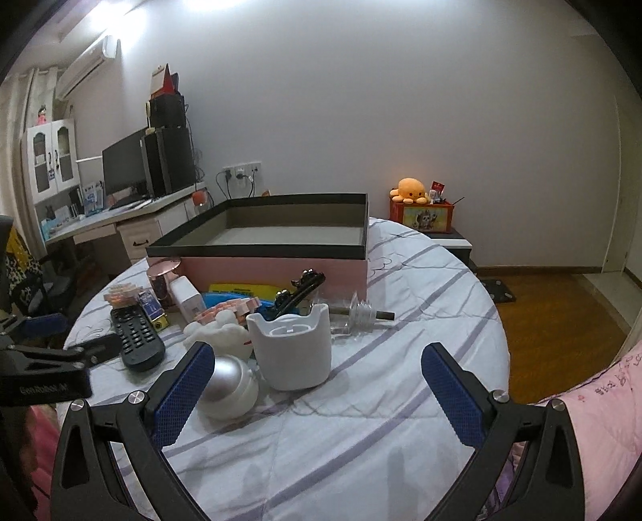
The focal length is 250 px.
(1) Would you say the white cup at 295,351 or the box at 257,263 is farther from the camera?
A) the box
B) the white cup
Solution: A)
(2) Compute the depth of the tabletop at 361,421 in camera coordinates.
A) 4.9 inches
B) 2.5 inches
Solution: A)
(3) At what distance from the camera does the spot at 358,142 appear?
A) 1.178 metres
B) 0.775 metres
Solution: A)
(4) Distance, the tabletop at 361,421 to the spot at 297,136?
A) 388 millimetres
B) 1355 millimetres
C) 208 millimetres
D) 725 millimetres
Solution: B)
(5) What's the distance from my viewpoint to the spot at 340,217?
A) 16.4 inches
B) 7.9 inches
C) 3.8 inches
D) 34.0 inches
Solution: A)
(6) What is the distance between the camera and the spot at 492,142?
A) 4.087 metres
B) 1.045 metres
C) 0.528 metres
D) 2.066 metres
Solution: B)
